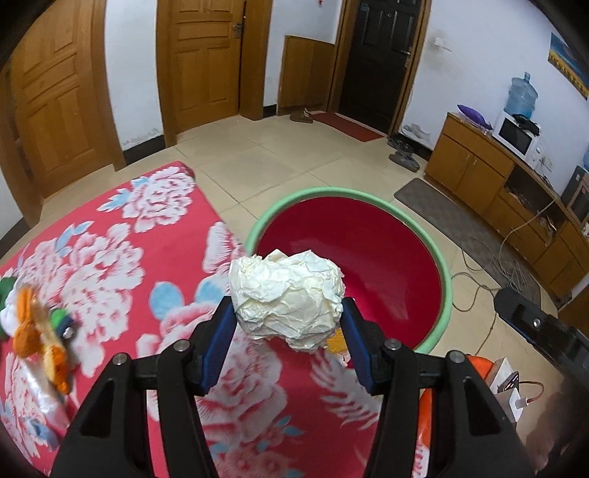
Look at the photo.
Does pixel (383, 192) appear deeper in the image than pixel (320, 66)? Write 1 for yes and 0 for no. 0
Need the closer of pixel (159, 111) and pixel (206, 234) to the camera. pixel (206, 234)
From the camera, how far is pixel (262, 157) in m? 1.45
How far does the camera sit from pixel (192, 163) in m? 1.34
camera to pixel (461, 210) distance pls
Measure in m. 1.32
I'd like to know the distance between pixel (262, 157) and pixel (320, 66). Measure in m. 1.49
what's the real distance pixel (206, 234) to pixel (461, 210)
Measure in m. 1.76
